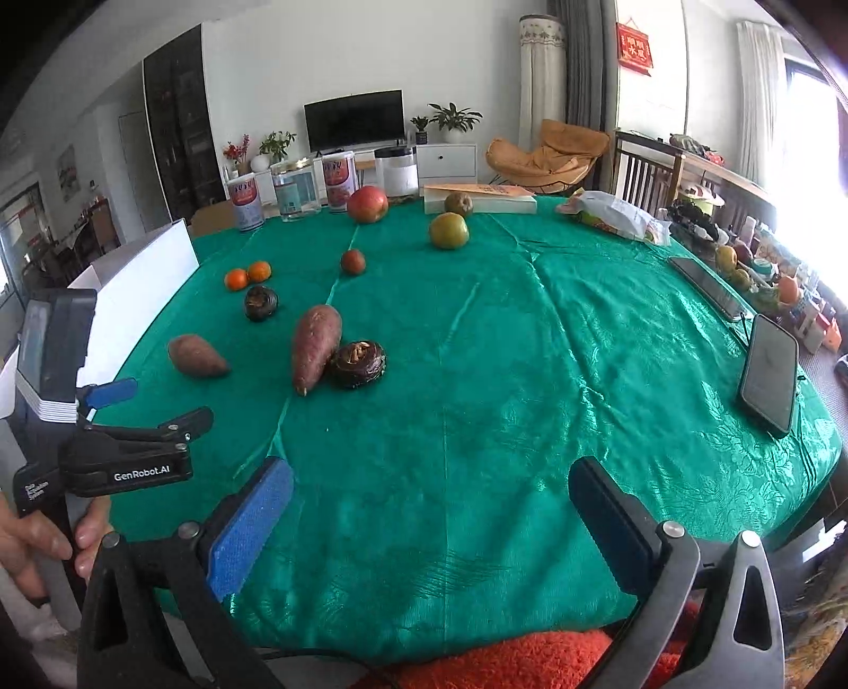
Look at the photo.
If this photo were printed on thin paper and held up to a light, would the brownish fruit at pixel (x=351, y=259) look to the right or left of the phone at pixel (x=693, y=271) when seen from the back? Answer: Right.
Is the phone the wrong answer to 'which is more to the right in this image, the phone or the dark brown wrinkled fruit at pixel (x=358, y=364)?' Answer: No.
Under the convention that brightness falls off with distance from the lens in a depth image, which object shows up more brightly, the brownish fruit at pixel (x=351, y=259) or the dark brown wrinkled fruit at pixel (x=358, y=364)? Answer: The dark brown wrinkled fruit.
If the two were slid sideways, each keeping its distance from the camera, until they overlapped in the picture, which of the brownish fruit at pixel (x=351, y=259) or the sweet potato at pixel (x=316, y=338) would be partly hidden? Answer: The brownish fruit.
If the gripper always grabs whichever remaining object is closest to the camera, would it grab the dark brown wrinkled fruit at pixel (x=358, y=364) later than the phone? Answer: No.
